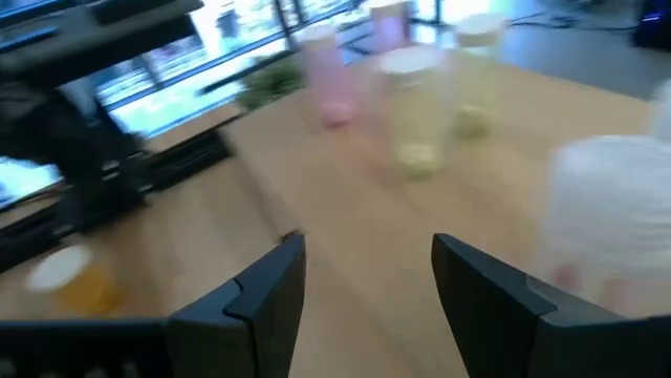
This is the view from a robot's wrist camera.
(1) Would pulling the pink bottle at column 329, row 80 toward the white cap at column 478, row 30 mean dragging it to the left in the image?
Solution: No.
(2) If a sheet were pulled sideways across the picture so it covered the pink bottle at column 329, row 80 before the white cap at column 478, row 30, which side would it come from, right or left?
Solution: Left.
